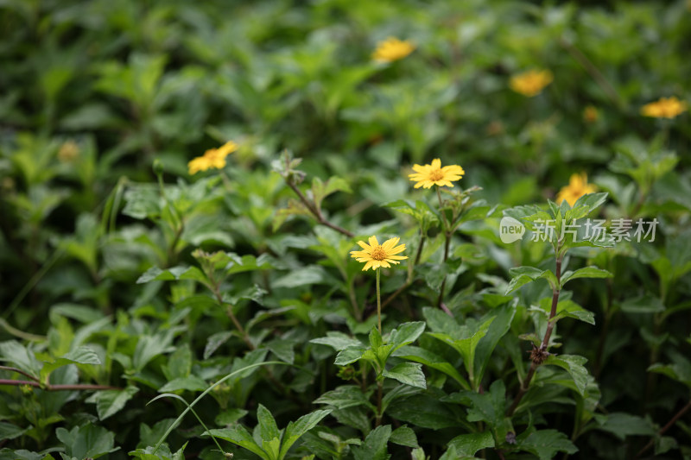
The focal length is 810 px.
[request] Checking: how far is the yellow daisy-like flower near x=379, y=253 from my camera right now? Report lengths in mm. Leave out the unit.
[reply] 319
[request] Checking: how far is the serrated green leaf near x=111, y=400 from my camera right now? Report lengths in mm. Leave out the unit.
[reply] 346
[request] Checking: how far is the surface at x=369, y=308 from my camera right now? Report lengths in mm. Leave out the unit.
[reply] 370
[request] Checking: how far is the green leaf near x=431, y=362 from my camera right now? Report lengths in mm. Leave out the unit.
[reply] 325
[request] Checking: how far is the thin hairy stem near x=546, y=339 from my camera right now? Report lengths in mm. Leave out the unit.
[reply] 318
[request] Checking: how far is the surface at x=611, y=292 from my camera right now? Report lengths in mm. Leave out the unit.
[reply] 379
